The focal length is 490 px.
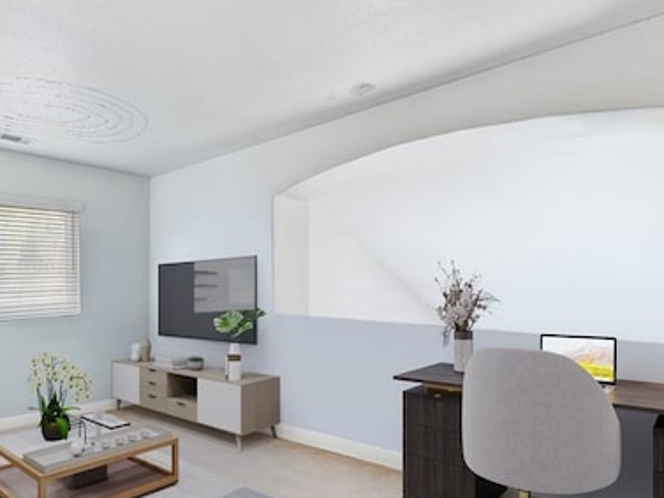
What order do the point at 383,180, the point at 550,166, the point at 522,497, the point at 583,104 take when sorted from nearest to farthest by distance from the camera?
the point at 522,497 → the point at 583,104 → the point at 550,166 → the point at 383,180

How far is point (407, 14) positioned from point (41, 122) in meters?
2.78

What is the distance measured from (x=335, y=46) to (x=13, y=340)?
3847mm

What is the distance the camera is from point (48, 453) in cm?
271

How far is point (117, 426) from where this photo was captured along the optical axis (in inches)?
122

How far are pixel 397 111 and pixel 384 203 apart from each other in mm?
907

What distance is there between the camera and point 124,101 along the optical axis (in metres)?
3.27

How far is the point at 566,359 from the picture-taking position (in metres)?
2.08

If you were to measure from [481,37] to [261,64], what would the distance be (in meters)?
1.20

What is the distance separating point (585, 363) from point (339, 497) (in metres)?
1.63

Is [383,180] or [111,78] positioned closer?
[111,78]

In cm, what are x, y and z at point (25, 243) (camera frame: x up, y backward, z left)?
(5, -440, 293)

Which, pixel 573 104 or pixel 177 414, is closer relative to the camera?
pixel 573 104

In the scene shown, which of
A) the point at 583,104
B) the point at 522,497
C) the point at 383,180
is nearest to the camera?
the point at 522,497

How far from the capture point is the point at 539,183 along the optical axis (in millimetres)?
3582

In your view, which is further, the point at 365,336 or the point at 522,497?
the point at 365,336

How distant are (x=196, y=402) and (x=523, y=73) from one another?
3.47 metres

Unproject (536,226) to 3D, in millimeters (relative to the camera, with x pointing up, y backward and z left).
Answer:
(155, -3743, -1443)

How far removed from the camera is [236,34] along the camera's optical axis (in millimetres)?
2530

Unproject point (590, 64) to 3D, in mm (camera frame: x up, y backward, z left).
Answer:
(971, -2826, -1346)

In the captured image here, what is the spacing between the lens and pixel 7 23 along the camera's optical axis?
7.34ft

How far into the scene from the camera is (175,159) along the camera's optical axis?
4783 mm

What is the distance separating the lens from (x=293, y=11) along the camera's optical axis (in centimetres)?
236
